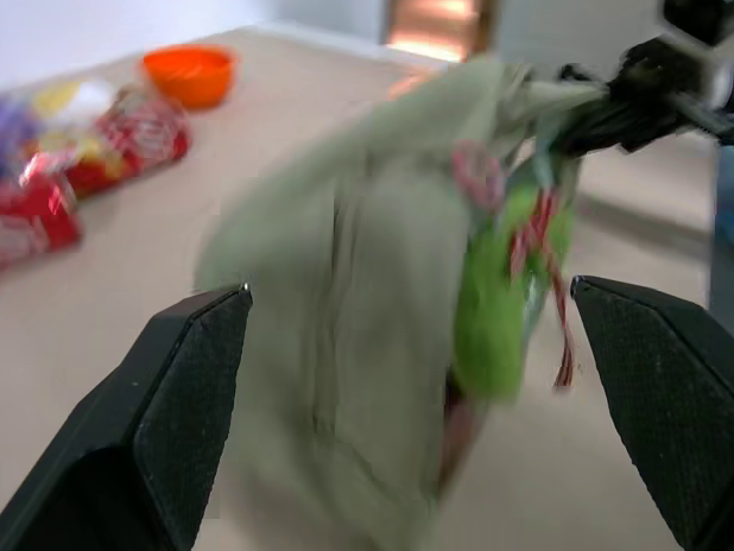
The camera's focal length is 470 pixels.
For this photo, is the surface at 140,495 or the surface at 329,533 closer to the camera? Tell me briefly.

Should be the surface at 140,495.

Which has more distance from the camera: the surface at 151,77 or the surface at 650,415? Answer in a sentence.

The more distant is the surface at 151,77.

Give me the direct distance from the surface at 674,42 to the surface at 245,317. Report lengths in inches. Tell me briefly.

Somewhere around 12.2 inches.

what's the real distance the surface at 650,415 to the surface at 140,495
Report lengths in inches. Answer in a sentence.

It comes to 3.0 inches.

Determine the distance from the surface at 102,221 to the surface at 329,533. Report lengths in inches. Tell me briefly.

Approximately 12.2 inches.

